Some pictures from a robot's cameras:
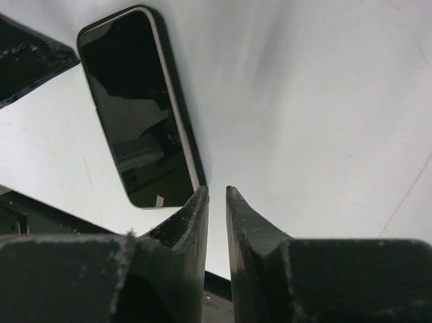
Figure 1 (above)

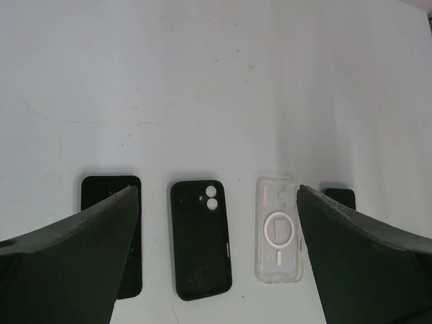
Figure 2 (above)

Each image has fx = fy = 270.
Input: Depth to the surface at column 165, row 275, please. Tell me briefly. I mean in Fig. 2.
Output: Looks like 34.3 cm.
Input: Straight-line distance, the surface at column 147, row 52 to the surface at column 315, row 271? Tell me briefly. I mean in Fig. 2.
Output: I get 37.1 cm.
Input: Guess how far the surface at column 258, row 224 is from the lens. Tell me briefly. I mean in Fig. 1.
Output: That's 8.8 cm.
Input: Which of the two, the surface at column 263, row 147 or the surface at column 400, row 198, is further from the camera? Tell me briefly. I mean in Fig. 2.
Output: The surface at column 400, row 198 is deeper.
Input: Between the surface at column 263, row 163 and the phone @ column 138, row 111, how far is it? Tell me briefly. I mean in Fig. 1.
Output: Straight line: 10.5 cm.
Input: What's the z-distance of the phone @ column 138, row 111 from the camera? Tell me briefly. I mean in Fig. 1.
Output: It's about 20.5 cm away.
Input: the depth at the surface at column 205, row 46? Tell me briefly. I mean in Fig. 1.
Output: The camera is 18.6 cm from the surface at column 205, row 46.
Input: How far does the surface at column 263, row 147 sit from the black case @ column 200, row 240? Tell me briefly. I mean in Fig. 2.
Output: Around 17.5 cm, point to point.
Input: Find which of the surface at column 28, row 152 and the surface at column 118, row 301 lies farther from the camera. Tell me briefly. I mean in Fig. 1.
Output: Farther: the surface at column 28, row 152
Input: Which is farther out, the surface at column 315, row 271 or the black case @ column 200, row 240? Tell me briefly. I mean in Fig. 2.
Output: That's the black case @ column 200, row 240.
